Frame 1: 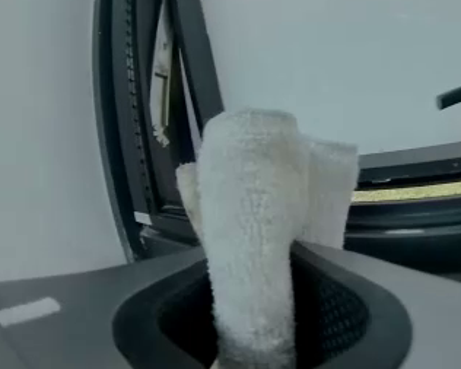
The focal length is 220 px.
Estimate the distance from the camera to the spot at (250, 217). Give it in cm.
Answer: Somewhere near 8.7 cm.
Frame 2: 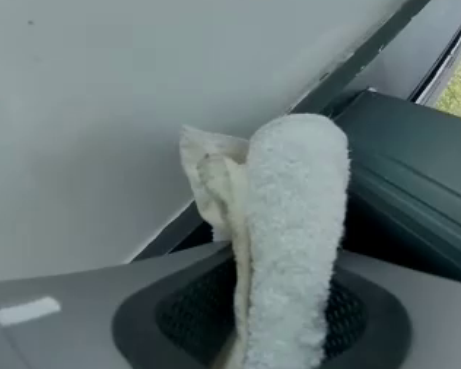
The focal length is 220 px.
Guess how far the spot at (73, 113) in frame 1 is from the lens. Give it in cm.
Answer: Looks like 24.3 cm.
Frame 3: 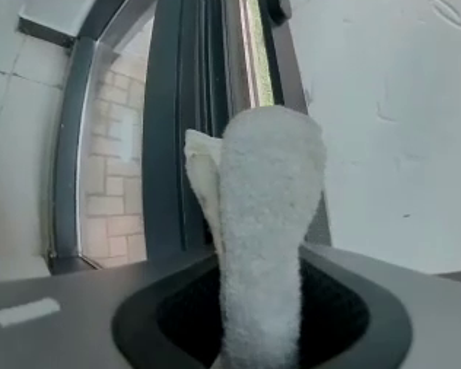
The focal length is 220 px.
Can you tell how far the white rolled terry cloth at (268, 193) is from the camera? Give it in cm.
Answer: Estimated at 8.2 cm.
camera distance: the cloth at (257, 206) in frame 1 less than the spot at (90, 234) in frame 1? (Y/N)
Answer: Y
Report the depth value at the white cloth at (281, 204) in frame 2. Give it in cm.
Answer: It's 8.0 cm away.
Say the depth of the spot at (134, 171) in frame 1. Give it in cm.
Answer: 24.0 cm.
